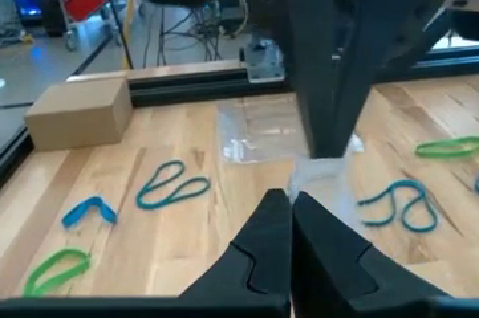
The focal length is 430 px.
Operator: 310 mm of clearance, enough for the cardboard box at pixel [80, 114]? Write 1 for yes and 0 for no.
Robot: 1
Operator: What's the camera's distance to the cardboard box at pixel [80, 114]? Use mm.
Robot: Around 509 mm.
